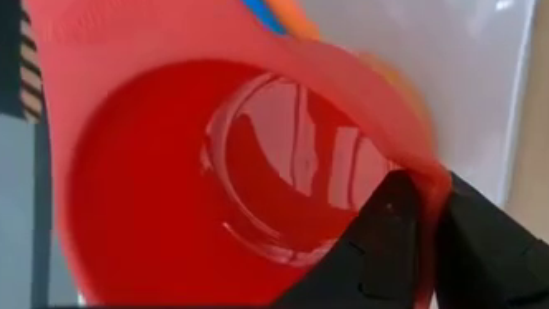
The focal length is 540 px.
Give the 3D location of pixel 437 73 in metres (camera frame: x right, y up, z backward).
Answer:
(0.062, 0.031, -0.197)

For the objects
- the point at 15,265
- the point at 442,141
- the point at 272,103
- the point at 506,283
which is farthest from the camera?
the point at 15,265

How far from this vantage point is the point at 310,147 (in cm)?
13.2

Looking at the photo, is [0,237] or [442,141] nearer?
[442,141]

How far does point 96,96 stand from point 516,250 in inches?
3.34

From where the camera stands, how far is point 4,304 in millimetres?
1830

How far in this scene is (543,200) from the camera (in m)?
0.186

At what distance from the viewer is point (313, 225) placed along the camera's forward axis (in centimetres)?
13.7

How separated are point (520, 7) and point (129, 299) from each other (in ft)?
0.499

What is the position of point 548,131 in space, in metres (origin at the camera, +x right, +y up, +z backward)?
(0.099, 0.008, -0.180)

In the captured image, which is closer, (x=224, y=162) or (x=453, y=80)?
(x=224, y=162)

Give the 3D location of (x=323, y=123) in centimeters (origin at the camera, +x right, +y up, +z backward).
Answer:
(1.2, 0.8, -12.8)

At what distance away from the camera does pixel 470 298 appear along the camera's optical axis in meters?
0.073

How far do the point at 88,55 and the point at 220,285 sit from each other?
6.0 centimetres

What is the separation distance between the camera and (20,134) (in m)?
1.655

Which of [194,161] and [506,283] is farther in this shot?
[194,161]

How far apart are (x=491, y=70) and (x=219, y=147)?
0.354ft

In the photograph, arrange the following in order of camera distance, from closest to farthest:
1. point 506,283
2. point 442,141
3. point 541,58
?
point 506,283 → point 541,58 → point 442,141

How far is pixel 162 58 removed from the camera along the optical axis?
106 mm

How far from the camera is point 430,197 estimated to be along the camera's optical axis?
0.090m

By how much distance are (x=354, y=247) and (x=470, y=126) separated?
0.456ft

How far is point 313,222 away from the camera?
0.449 ft

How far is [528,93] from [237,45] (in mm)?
127
